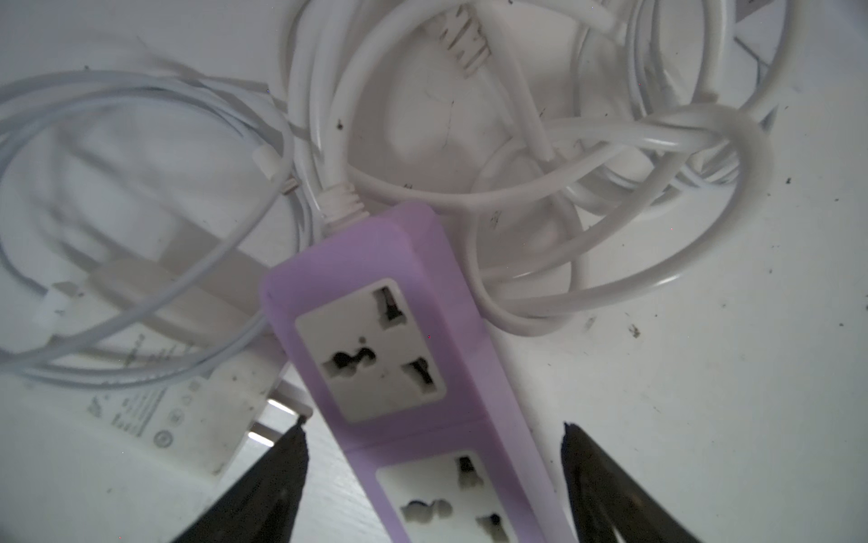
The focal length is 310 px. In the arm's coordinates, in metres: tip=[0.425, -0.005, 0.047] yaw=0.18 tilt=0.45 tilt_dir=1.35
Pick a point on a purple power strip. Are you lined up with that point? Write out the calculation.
Purple power strip: pixel (396, 245)
Going straight down, the gripper lands at: (432, 437)
Gap right in the image ≈ -0.011 m
Gap up in the image ≈ 0.055 m
Image right, in the arm's axes = (cos(yaw), sin(yaw)) = (cos(0.18), sin(0.18)) = (0.984, 0.179)
Image up, in the arm's axes = (-sin(yaw), cos(yaw)) = (-0.179, 0.984)
Move = gap right × image right + gap up × image up = -0.011 × (0.984, 0.179) + 0.055 × (-0.179, 0.984) = (-0.021, 0.052) m
Goal = tip + move = (0.425, -0.005) + (-0.021, 0.052) = (0.404, 0.047) m
Distance to move = √((-0.021)² + 0.052²) = 0.056 m
Lined up (within 0.02 m)? 0.056 ≥ 0.02, so no
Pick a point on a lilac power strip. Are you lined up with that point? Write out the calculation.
Lilac power strip: pixel (369, 306)
Going straight down, the gripper lands at: (432, 437)
Gap right in the image ≈ -0.018 m
Gap up in the image ≈ 0.041 m
Image right, in the arm's axes = (cos(yaw), sin(yaw)) = (cos(0.18), sin(0.18)) = (0.984, 0.179)
Image up, in the arm's axes = (-sin(yaw), cos(yaw)) = (-0.179, 0.984)
Move = gap right × image right + gap up × image up = -0.018 × (0.984, 0.179) + 0.041 × (-0.179, 0.984) = (-0.025, 0.037) m
Goal = tip + move = (0.425, -0.005) + (-0.025, 0.037) = (0.400, 0.032) m
Distance to move = √((-0.025)² + 0.037²) = 0.045 m
Lined up (within 0.02 m)? 0.045 ≥ 0.02, so no
